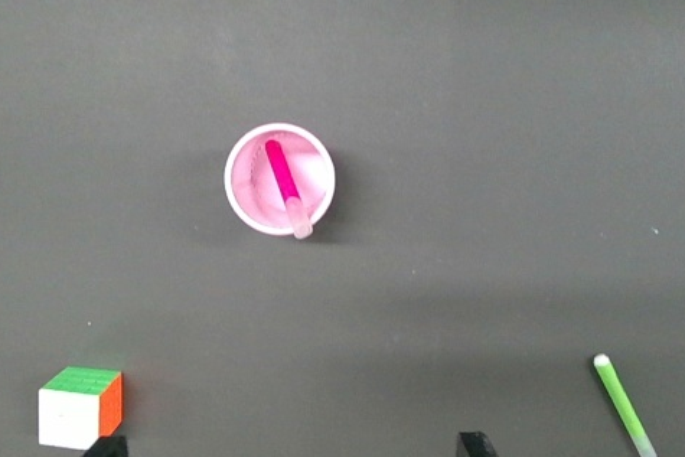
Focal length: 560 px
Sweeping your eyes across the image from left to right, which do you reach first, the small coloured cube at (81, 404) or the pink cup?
the small coloured cube

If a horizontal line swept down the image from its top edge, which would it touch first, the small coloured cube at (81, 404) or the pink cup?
the pink cup

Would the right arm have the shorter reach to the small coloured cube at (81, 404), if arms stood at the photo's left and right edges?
no

